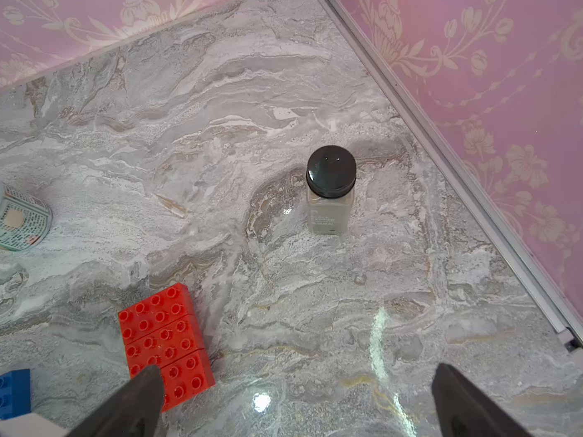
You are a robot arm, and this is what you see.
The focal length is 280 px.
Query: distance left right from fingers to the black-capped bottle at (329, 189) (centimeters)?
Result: right by 2.7 cm
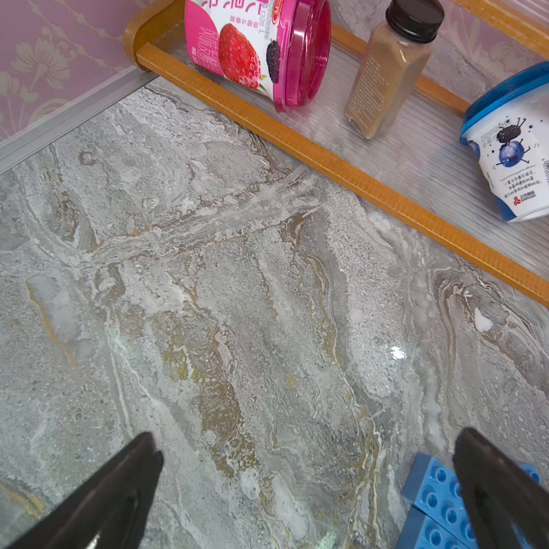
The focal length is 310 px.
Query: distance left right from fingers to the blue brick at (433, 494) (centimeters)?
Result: right by 8.4 cm
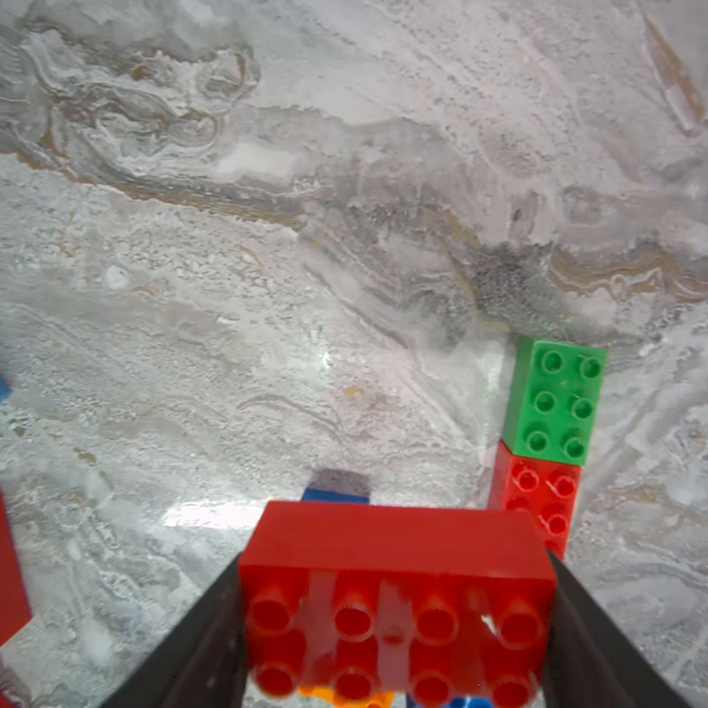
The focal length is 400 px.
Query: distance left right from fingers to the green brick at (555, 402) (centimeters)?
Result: right by 6.7 cm
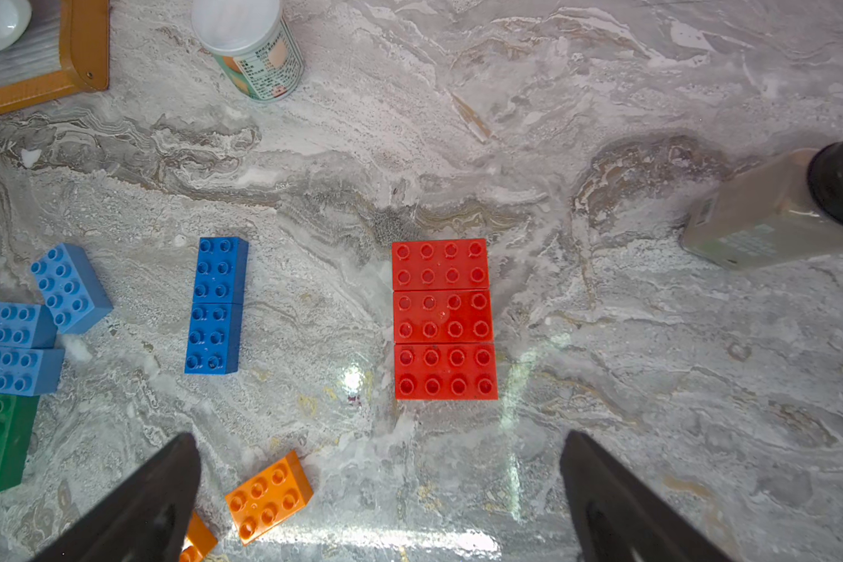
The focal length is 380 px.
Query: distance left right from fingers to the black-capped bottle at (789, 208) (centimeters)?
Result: right by 21.1 cm
